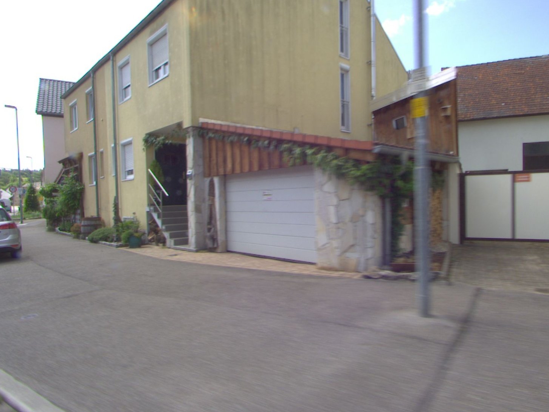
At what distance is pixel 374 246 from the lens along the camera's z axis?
6.46m

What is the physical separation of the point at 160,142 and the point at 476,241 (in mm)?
9557

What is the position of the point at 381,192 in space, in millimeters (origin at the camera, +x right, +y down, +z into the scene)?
(1877, -226, 6364)

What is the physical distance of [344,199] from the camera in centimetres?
676

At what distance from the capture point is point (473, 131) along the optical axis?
22.8 m

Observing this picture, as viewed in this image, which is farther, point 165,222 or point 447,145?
point 165,222

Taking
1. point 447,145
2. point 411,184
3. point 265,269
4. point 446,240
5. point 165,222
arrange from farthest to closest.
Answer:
point 165,222, point 447,145, point 446,240, point 265,269, point 411,184

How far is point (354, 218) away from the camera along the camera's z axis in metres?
6.67

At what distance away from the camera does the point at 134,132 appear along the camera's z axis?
1325cm

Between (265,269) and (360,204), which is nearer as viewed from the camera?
(360,204)

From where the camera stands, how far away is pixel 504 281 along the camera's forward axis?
5.74 meters

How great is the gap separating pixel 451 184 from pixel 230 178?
5.69 m

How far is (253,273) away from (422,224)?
391 centimetres

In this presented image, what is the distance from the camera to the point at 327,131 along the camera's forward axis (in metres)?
13.5

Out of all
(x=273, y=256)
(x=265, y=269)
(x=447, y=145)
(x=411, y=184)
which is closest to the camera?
(x=411, y=184)

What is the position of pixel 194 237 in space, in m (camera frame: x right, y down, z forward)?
(-2.14, 0.81, 10.21)

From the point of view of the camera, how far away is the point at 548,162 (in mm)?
21100

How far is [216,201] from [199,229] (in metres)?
0.95

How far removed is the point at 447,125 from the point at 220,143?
6.53 metres

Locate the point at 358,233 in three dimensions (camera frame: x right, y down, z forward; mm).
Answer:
(1530, 490, 6624)

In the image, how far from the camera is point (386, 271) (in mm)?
6121

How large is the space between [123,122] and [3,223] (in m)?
5.41

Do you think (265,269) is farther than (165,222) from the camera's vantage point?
No
